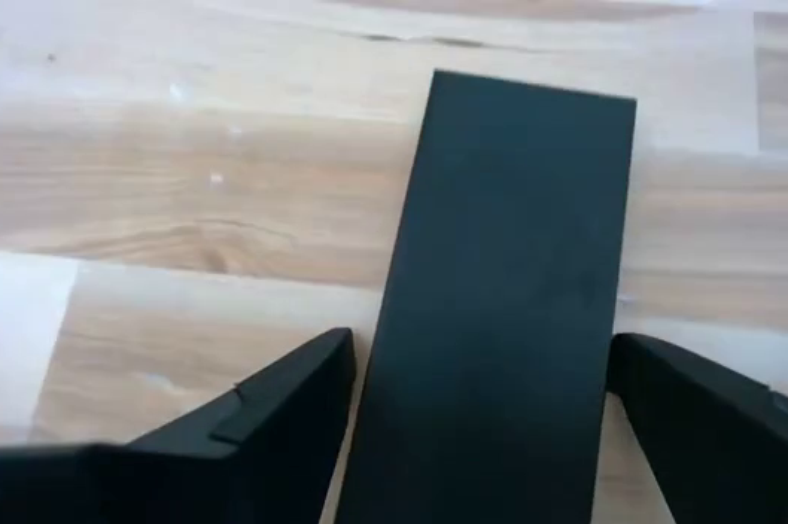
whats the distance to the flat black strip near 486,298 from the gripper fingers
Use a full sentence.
From the end effector fingertips to the flat black strip near 486,298 it is 16 millimeters.
